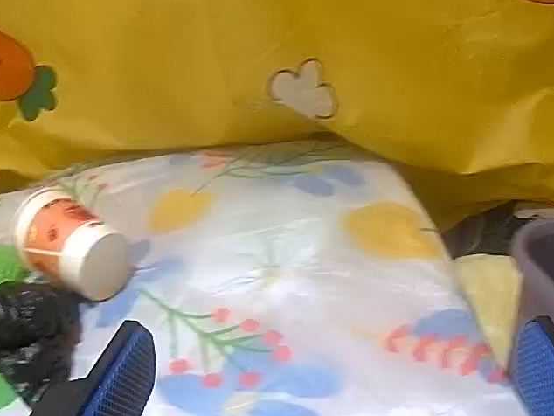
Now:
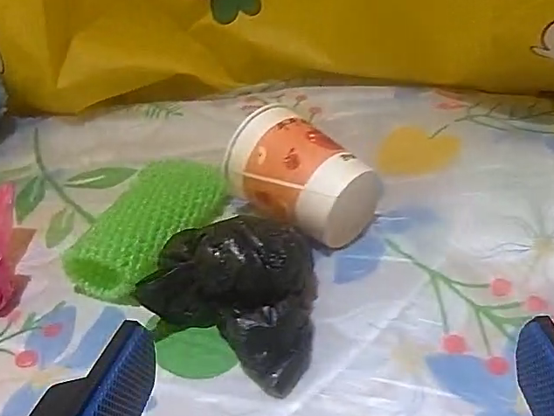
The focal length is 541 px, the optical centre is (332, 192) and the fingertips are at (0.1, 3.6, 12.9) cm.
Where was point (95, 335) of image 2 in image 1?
out of view
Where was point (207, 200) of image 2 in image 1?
[4, 274]
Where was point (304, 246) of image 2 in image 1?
[59, 300]
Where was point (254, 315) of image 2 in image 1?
[14, 355]
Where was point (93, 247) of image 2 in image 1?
out of view
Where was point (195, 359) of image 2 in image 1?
out of view
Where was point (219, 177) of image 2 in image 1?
[18, 254]
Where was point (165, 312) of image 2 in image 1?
out of view
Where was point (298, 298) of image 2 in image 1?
[52, 341]
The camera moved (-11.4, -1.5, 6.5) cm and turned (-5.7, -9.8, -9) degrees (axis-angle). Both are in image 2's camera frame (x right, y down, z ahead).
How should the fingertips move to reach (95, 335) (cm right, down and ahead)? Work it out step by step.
Match in image 1: out of view, so can't triangulate
Depth by eye ≈ 26.9 cm
Right of the camera ≈ -13.0 cm
Down from the camera ≈ 7.8 cm
Offset = (right, down, depth) - fingertips = (-13.0, 7.8, 26.9) - (0.1, 3.6, 12.9) = (-13.1, 4.2, 14.0) cm
Is that point where the fingertips would close? no
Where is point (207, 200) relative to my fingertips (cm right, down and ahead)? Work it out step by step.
Match in image 1: (4, 274)
Lens distortion: too large to triangulate
Depth by eye ≈ 34.4 cm
Right of the camera ≈ -8.1 cm
Down from the camera ≈ 0.5 cm
Offset = (right, down, depth) - fingertips = (-8.1, 0.5, 34.4) - (0.1, 3.6, 12.9) = (-8.2, -3.1, 21.5) cm
Is that point where the fingertips would close? no
